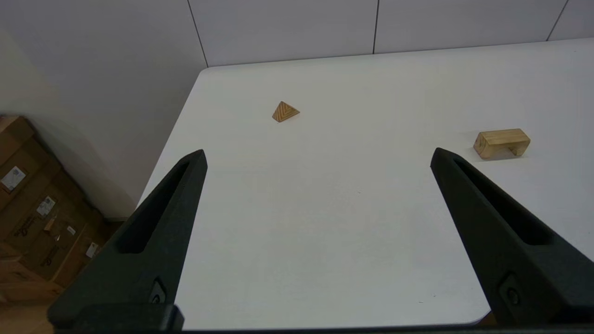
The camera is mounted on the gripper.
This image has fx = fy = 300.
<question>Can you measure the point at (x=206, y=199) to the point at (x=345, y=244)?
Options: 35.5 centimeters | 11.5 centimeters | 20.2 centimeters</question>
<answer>20.2 centimeters</answer>
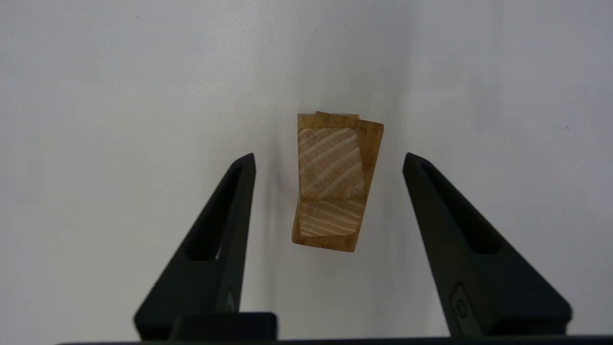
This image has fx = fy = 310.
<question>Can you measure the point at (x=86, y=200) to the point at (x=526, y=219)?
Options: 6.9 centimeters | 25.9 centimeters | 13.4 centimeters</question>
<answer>25.9 centimeters</answer>
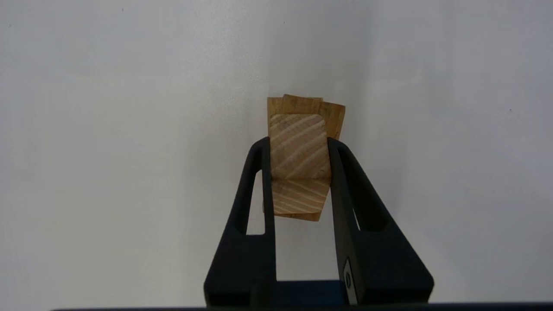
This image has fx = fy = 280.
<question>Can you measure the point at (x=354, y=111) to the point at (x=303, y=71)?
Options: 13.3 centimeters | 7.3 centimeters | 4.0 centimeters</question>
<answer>4.0 centimeters</answer>
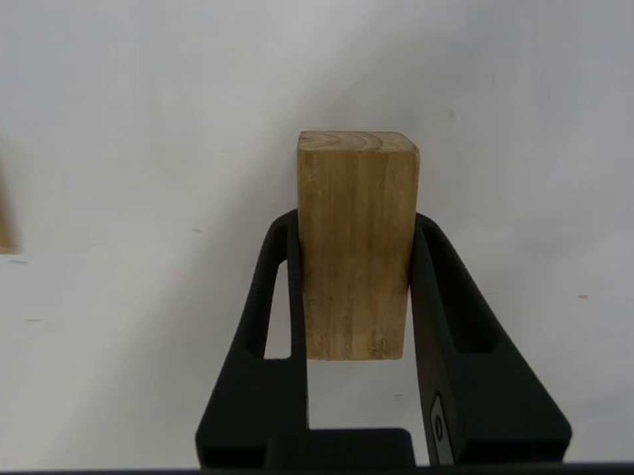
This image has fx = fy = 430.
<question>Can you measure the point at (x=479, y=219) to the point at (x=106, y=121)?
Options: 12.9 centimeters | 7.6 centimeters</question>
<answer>12.9 centimeters</answer>
